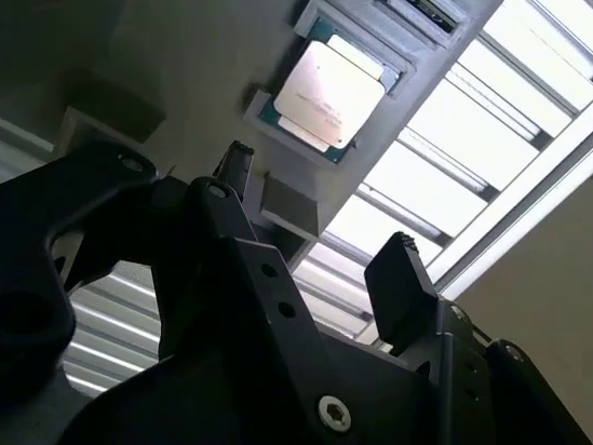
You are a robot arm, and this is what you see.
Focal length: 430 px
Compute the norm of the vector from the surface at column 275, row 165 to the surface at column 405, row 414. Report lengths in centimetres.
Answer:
17.2 centimetres
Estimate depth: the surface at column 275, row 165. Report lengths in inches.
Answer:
9.2 inches
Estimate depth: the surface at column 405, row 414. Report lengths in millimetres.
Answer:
79 millimetres
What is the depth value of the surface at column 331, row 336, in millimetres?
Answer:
87 millimetres
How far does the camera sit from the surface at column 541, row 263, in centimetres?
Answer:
116.2 centimetres
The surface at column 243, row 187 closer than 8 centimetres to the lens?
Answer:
no
